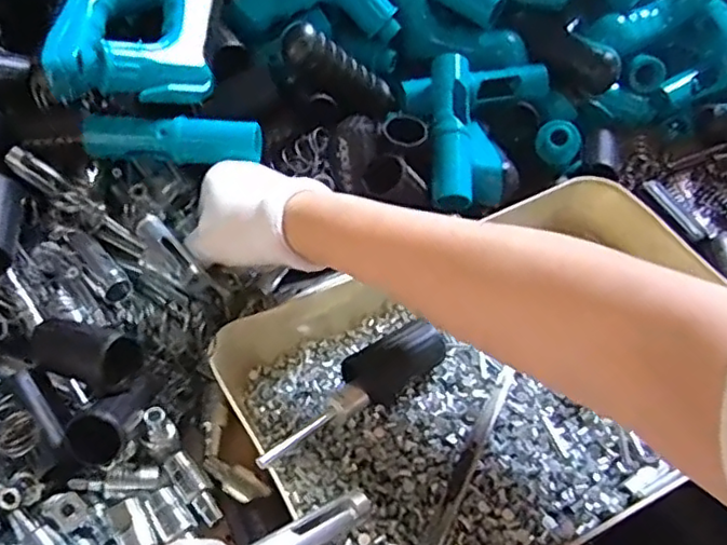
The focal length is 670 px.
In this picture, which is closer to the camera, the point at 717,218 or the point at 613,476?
the point at 613,476

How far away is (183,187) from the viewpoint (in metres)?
0.49

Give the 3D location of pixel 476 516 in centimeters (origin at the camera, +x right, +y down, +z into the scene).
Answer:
(6.1, 13.2, 35.4)

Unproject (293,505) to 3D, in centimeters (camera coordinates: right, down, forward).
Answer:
(-3.9, 13.0, 36.3)

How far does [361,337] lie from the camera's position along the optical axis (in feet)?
1.57

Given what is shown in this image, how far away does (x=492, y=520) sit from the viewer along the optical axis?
1.154ft

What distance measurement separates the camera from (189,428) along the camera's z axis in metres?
0.44

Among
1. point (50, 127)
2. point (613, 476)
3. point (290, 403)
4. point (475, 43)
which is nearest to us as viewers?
point (613, 476)

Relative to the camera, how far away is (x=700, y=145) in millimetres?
620

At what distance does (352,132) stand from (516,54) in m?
0.18

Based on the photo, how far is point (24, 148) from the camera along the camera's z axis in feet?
1.57

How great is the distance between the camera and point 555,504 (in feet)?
1.18

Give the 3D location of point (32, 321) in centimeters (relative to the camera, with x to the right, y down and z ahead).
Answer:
(-21.9, 3.3, 43.8)

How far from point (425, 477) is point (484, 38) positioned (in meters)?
0.37

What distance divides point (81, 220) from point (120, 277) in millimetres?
56

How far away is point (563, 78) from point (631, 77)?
0.234ft

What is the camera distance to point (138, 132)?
467mm

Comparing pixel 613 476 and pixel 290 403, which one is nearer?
pixel 613 476

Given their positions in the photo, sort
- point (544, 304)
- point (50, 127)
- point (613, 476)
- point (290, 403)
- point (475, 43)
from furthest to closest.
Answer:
point (475, 43)
point (50, 127)
point (290, 403)
point (613, 476)
point (544, 304)

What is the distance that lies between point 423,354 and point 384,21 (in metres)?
0.30

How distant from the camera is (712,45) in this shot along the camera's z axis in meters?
0.62

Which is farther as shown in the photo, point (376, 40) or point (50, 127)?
point (376, 40)

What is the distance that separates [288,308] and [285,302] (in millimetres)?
12
